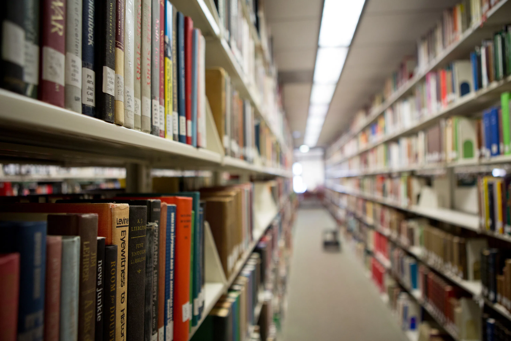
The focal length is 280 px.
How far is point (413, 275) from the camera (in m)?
2.666
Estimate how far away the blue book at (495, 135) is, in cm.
152.9
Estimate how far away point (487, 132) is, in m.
1.591
